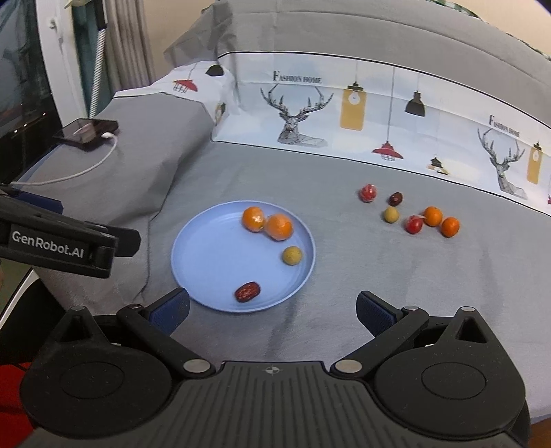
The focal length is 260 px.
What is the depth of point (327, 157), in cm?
56.4
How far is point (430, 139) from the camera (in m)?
0.558
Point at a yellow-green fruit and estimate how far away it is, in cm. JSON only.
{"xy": [291, 255], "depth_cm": 34.9}
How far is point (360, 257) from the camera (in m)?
0.369
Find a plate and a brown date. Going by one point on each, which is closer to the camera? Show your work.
Plate: at (217, 255), depth ~ 36.7 cm
Brown date: at (249, 289), depth ~ 31.1 cm
Comparison: 31.1 < 36.7
Closer to the camera: brown date
